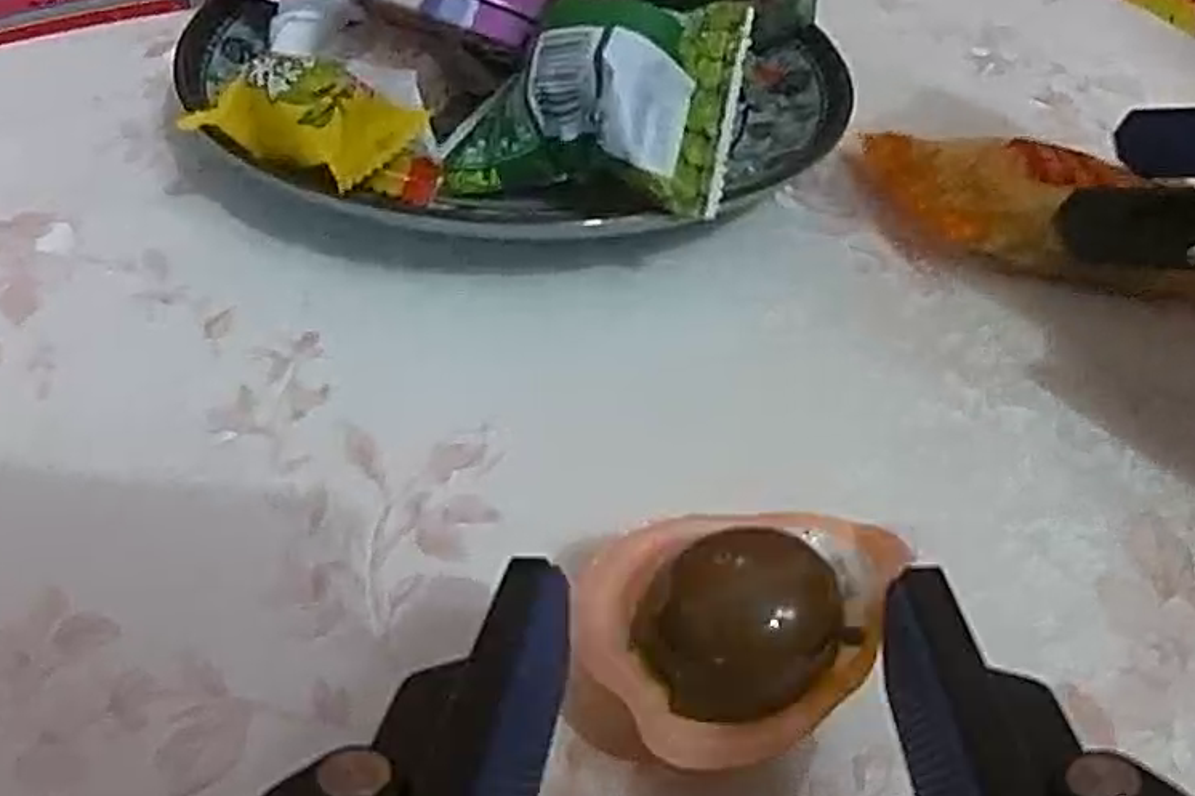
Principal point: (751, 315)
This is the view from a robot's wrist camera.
<question>Compute the position of the round brown sweet relative to the camera in centimeters. Axis convention: x right, y up, z backward.</question>
<answer>(0.3, -3.5, -11.8)</answer>
